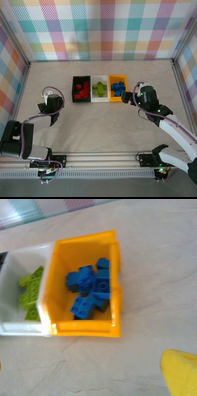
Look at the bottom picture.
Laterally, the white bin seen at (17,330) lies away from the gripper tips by 0.116 m to the left.
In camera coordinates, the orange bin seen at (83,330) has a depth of 0.264 m.
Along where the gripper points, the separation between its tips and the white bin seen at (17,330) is 0.181 m.
